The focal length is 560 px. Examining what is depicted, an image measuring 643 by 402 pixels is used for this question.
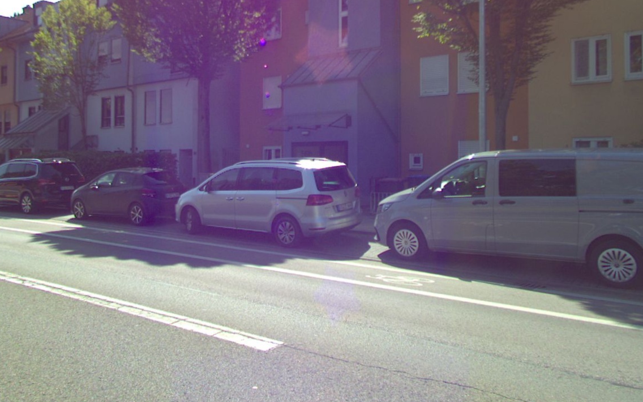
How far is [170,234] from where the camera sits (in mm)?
13560

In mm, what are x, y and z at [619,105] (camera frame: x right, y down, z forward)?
(7807, -2484, 15562)

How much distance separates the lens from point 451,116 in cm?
1807

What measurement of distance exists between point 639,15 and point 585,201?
920 centimetres

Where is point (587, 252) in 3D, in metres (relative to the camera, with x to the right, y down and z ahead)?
(3.81, 0.70, 8.70)

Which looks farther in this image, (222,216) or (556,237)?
(222,216)

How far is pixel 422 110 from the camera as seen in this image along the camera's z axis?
18.6 metres

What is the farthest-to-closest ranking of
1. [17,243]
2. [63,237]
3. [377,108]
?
[377,108] > [63,237] > [17,243]

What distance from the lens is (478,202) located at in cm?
940

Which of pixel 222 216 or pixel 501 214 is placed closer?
pixel 501 214

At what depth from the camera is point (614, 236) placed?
842 centimetres

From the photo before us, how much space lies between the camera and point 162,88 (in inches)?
971

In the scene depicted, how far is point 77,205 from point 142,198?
2792mm

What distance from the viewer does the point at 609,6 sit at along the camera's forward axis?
1550 cm

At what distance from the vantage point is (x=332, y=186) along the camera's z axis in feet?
36.6

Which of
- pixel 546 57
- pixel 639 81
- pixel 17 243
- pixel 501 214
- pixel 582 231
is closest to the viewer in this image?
pixel 582 231

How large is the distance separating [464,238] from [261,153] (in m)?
13.9

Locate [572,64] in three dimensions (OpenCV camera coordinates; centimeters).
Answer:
(690, -368, 1609)

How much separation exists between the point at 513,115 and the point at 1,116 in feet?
102

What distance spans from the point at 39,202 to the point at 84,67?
8.46 metres

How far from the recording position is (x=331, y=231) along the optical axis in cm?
1101

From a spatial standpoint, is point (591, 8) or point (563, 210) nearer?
point (563, 210)

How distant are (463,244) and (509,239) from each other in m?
0.74
